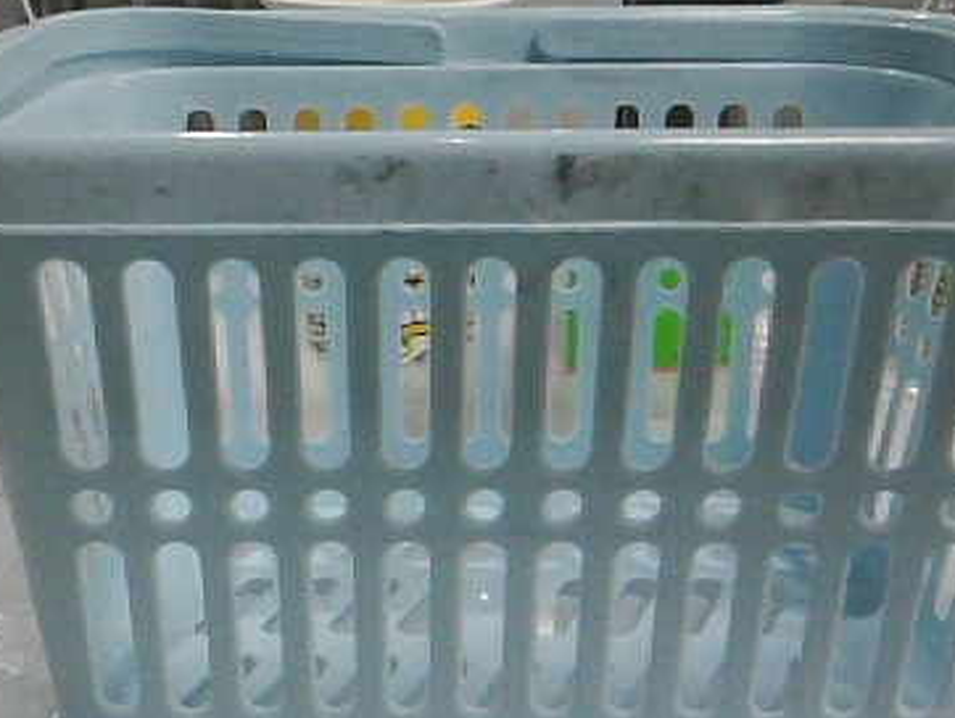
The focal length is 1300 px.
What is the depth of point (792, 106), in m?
0.460
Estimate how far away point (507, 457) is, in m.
0.308
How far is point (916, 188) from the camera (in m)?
0.259
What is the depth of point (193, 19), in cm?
45.8
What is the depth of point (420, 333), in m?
0.294
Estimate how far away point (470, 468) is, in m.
0.311
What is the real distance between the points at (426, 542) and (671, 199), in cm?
10.6
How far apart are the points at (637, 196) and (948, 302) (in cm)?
8.2
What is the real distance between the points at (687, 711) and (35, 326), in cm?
19.1
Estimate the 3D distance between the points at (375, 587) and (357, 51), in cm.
22.3
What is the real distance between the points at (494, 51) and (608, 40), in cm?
4.0
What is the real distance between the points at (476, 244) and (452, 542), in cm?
7.6
